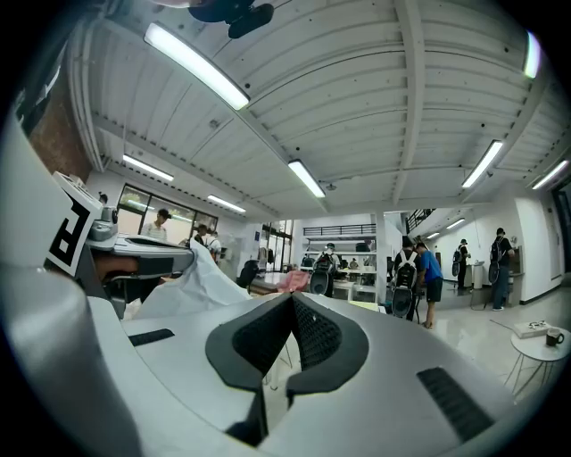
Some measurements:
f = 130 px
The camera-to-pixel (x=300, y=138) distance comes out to 1.78 m.
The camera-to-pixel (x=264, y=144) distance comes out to 1.65 m.
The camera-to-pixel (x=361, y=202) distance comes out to 3.53 m.
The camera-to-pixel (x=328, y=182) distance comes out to 2.78 m.
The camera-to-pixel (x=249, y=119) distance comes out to 1.36 m.
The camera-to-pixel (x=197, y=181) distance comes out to 3.12 m.
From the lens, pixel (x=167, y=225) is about 3.62 m away.
